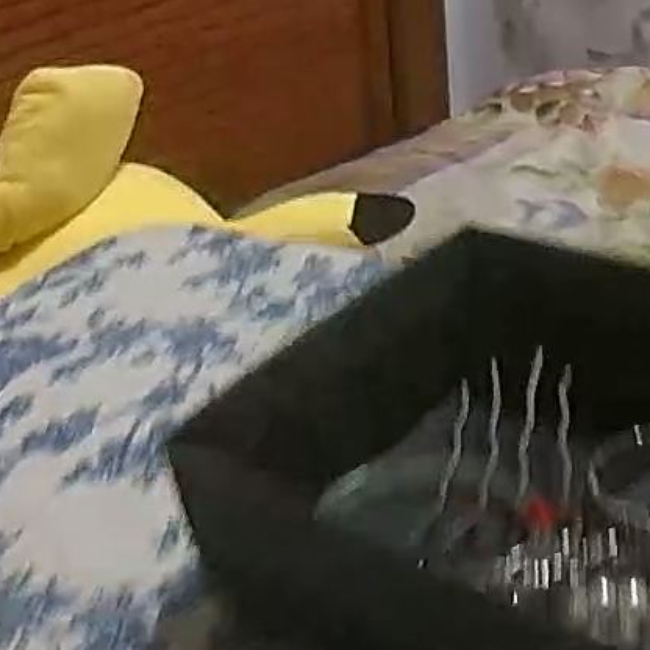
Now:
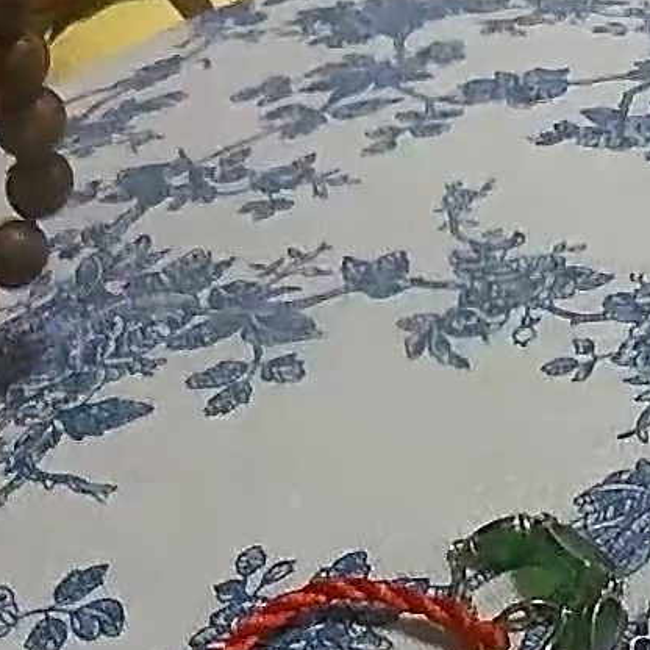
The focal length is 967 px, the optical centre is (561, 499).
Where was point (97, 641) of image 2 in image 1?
out of view
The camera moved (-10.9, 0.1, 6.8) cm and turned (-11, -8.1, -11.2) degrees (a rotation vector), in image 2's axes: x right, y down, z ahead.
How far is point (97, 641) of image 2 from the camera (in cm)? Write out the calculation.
Same point in image 1: out of view, so can't triangulate
Estimated depth ~ 14.1 cm
